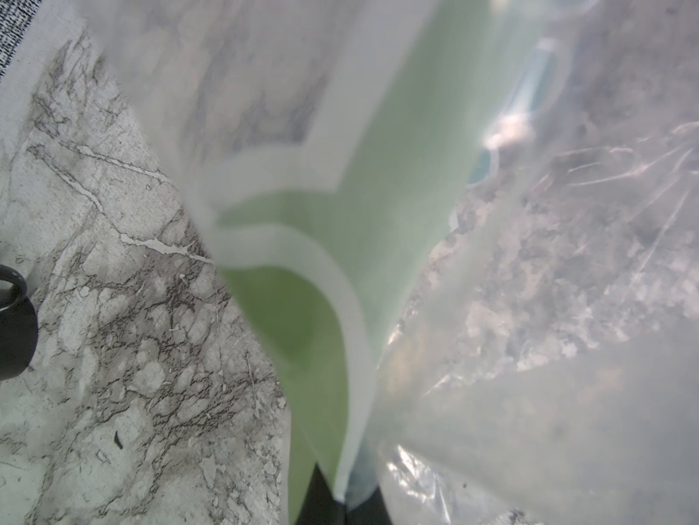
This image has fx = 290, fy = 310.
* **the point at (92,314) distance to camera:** 9 inches
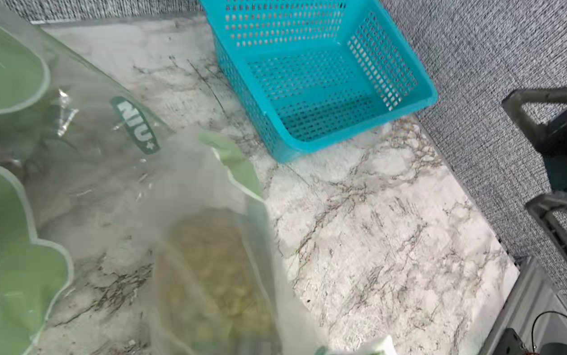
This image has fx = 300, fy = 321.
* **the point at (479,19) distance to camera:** 21 inches
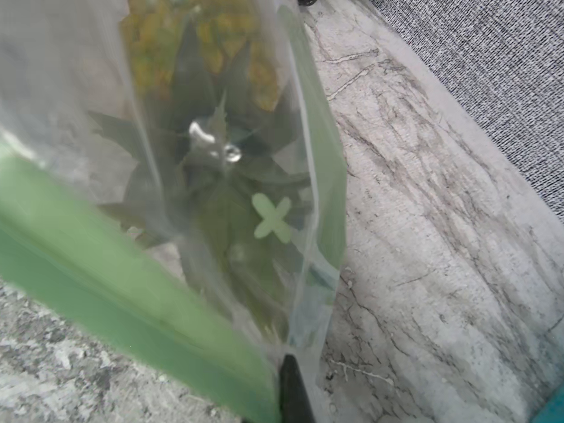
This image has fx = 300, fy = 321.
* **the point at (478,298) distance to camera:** 11 inches
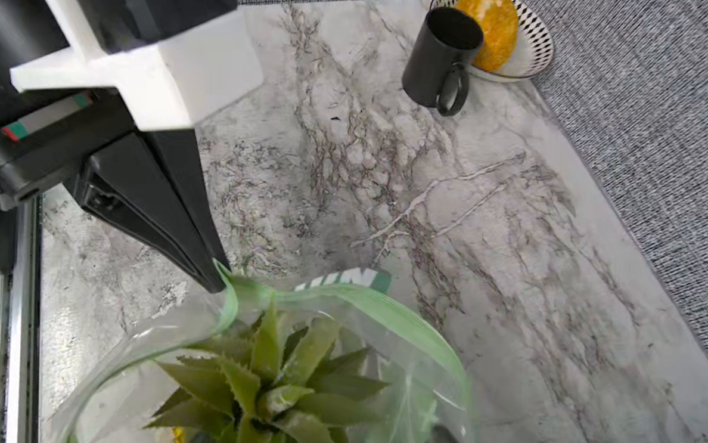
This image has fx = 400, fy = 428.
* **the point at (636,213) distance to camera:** 24 inches
